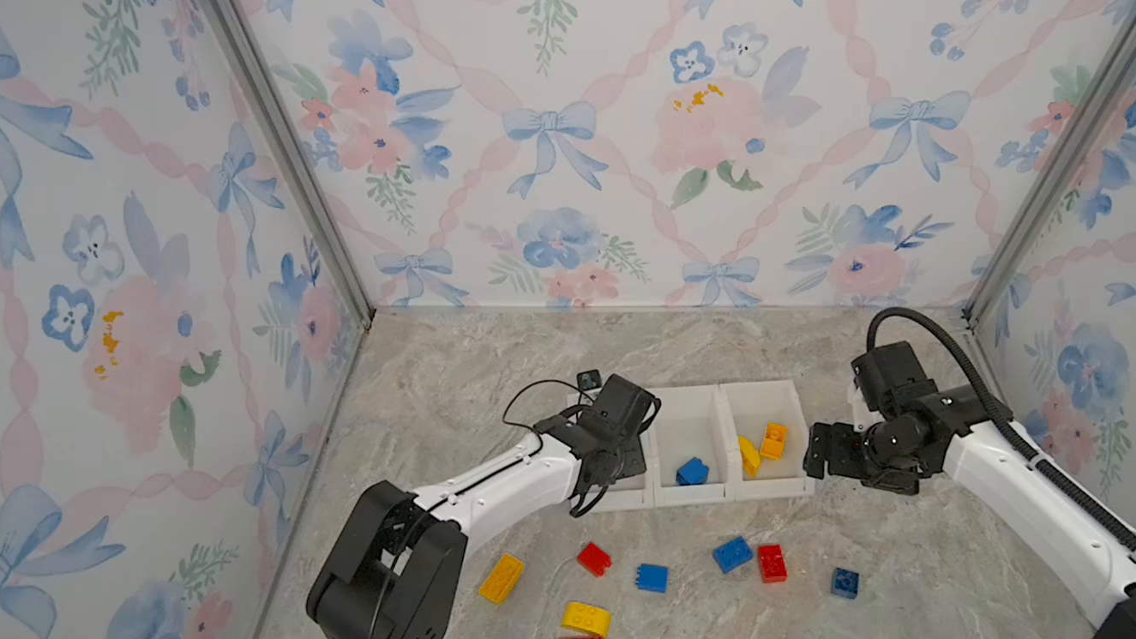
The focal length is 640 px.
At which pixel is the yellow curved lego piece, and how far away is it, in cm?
(750, 452), 100.2 cm
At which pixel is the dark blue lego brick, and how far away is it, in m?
(845, 583), 0.887 m
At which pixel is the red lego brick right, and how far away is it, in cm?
(773, 570), 89.1 cm
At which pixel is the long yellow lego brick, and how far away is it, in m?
(509, 569), 0.890 m
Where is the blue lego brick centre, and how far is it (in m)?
(649, 577), 0.906 m
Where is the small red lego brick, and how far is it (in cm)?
(595, 558), 91.6 cm
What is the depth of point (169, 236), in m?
0.742
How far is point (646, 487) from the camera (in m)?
0.942
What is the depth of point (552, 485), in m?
0.614
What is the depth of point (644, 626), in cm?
86.1
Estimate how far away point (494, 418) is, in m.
1.075
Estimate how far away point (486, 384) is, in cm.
112.1
